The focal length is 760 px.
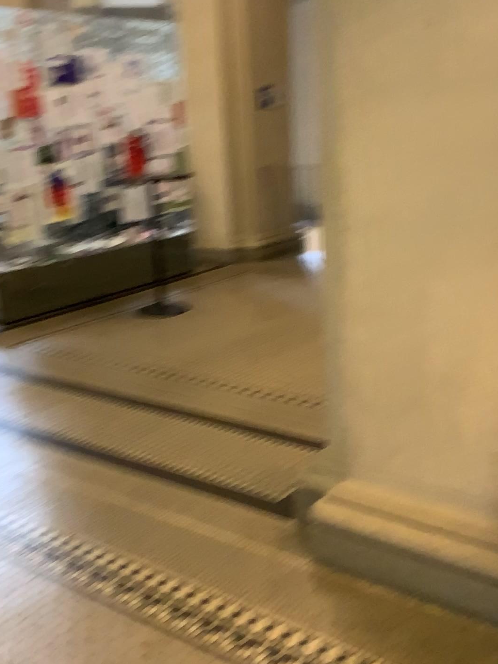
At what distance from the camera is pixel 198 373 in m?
4.72

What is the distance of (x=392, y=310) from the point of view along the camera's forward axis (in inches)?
90.0

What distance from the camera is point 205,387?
446 cm

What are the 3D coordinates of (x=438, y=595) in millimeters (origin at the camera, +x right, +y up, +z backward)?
(587, -817, -2341)

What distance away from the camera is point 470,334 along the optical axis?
85.0 inches

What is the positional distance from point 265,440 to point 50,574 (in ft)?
4.29

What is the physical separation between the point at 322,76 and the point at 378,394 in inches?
38.9

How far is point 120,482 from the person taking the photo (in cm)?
331

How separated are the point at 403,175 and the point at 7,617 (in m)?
1.84

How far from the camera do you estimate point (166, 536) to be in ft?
9.35

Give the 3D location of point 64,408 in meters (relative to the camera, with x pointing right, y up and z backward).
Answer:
(-1.04, -0.43, -4.24)

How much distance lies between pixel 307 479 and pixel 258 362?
1.85 meters

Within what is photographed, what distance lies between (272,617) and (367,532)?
0.40 m

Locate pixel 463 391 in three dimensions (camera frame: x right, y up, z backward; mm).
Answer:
(628, -173, -2216)

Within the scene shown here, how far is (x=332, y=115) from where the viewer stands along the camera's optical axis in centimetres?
225

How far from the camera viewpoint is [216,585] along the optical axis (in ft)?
8.30

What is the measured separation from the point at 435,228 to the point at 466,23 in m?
0.54

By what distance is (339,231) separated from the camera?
2.34 m
